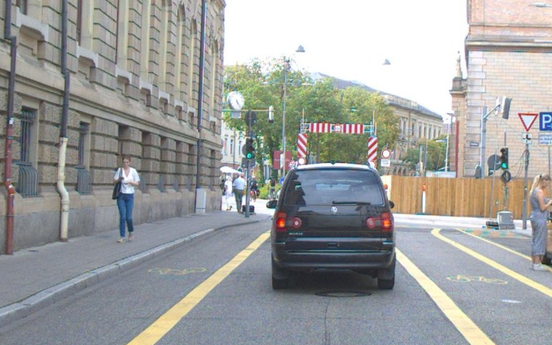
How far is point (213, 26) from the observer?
44987mm

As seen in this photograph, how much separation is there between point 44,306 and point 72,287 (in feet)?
4.34

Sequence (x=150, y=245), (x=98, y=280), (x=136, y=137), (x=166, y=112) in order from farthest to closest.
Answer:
(x=166, y=112)
(x=136, y=137)
(x=150, y=245)
(x=98, y=280)

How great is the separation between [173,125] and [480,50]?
2905 centimetres

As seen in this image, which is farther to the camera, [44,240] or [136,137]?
[136,137]

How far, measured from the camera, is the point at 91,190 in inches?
949

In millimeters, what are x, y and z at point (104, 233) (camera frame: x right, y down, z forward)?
(-4185, 1422, 24893)

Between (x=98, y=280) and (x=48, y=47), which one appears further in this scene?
(x=48, y=47)

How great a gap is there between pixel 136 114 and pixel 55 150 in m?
8.00

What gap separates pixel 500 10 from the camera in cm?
5908

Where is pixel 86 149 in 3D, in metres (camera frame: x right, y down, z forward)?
(-4.51, -0.52, 24.24)

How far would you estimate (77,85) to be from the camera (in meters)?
22.2

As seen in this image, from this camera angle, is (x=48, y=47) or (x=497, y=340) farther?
(x=48, y=47)

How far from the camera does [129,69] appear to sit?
28693mm

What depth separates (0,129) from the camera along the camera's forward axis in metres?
17.1

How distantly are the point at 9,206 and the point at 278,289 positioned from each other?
579cm

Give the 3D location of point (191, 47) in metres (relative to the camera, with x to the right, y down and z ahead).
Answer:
(-3.47, -4.90, 41.62)

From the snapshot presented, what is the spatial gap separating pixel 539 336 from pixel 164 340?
3887 mm

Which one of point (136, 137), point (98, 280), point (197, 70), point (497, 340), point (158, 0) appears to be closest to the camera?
point (497, 340)

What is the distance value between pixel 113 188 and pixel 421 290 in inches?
541

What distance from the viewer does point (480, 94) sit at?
59.0 metres

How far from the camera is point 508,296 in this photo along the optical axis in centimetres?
1410

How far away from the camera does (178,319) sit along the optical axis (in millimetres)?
11356
